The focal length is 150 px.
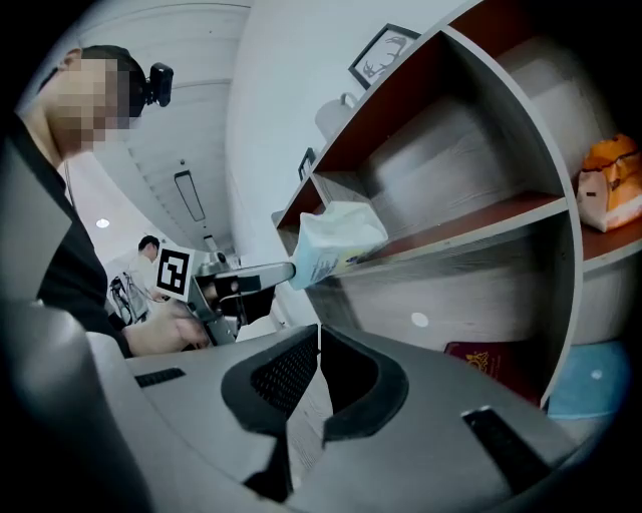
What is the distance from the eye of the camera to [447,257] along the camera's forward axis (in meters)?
0.25

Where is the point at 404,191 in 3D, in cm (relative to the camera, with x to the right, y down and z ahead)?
(17.2, -12.8, 27.9)

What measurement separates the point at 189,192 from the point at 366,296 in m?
2.31

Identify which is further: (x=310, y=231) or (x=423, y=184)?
(x=423, y=184)

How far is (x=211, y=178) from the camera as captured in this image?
1.90 metres

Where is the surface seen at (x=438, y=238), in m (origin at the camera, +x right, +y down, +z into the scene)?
(0.148, -0.019, 0.164)

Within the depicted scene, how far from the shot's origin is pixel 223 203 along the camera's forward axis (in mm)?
2634

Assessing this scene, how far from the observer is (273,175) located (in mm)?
700

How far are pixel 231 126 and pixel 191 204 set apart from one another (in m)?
1.32

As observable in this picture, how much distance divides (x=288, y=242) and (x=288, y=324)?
157.0 cm

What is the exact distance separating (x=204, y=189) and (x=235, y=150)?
1.42 meters

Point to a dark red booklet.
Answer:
(493, 362)

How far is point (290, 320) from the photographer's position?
63.30 inches

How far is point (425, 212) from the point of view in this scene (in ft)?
0.86

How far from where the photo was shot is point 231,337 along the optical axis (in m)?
0.17

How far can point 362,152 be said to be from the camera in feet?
0.93

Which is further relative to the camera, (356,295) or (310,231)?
(356,295)

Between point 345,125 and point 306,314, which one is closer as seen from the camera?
point 345,125
